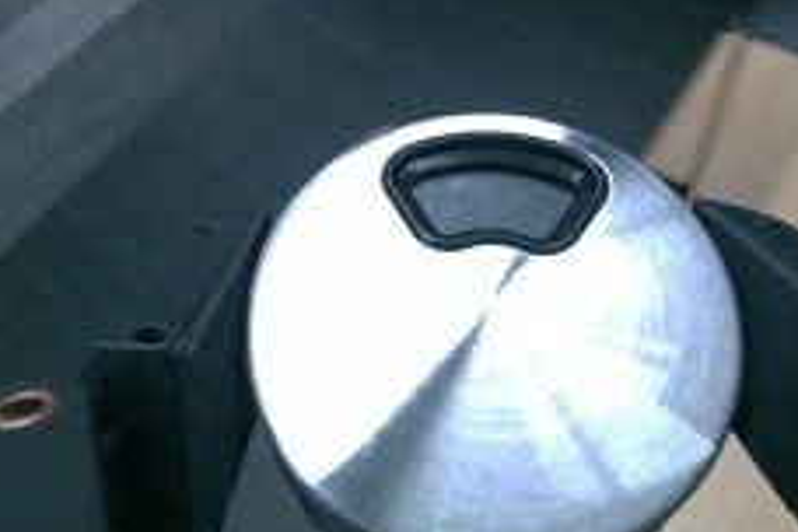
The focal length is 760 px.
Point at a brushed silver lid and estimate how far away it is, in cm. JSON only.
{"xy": [498, 369], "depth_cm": 8.0}
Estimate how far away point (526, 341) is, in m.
0.08
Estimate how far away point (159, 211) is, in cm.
42.3
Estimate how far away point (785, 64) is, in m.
0.71
